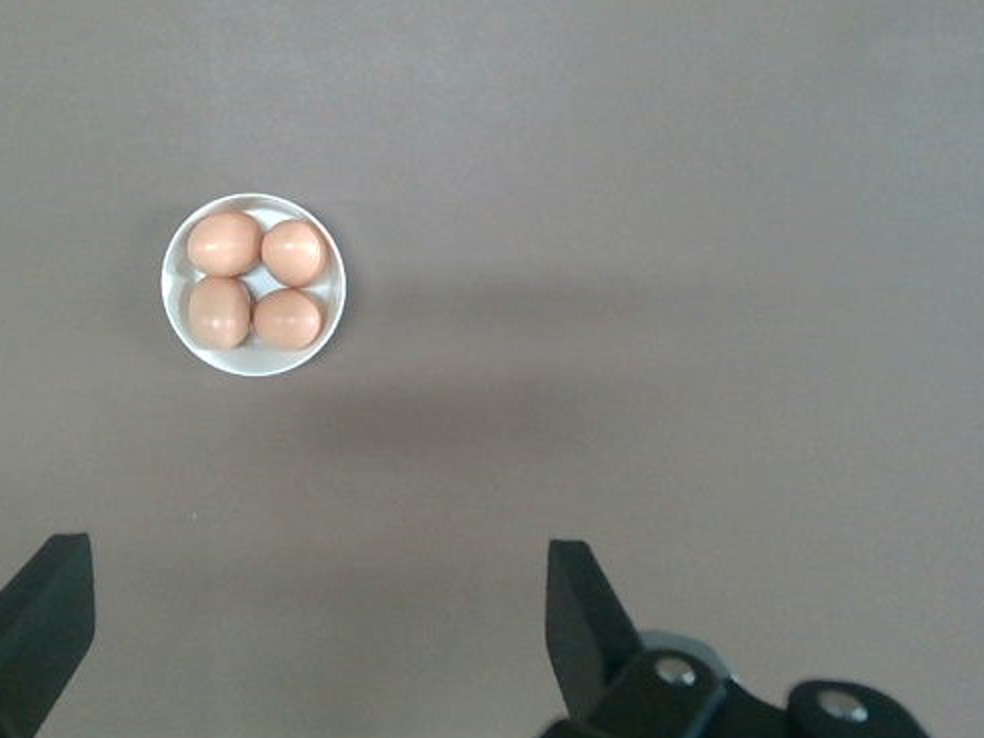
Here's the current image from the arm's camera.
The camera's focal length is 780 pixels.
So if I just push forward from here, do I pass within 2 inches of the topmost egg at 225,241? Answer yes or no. No.
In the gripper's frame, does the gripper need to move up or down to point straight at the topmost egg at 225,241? Up.
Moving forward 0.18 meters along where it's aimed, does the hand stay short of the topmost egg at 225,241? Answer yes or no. Yes.
